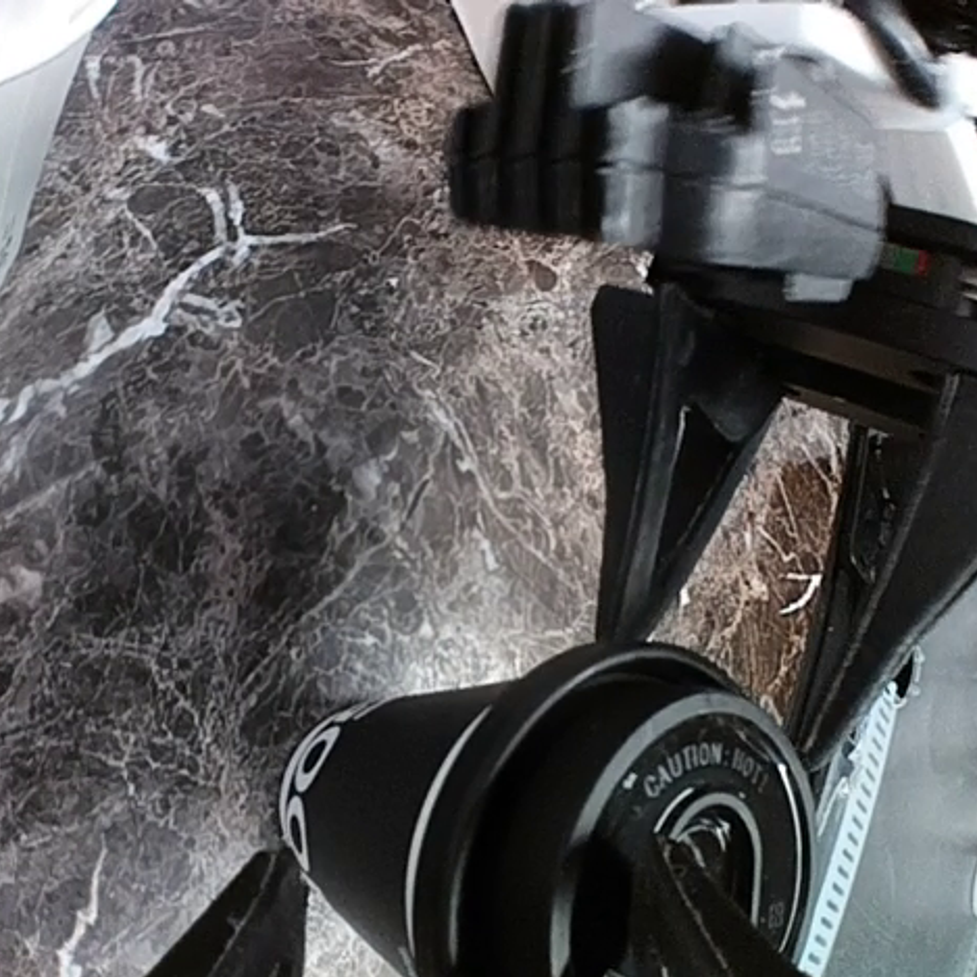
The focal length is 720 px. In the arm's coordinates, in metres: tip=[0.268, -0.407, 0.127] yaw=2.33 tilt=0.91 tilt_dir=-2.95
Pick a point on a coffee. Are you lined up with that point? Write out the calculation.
Coffee: at (490, 823)
Going straight down, the gripper lands at: (468, 881)
Error right in the picture ≈ 0.003 m
Error up in the picture ≈ 0.009 m
Picture right, in the arm's axes = (cos(yaw), sin(yaw)) = (cos(2.33), sin(2.33)) = (-0.688, 0.725)
Picture up, in the arm's axes = (-sin(yaw), cos(yaw)) = (-0.725, -0.688)
Move = error right × picture right + error up × picture up = 0.003 × (-0.688, 0.725) + 0.009 × (-0.725, -0.688) = (-0.009, -0.004) m
Target = tip + move = (0.268, -0.407) + (-0.009, -0.004) = (0.259, -0.411) m
Length of the move = √((-0.009)² + (-0.004)²) = 0.010 m
Lined up (within 0.02 m)? 0.010 < 0.02, so yes
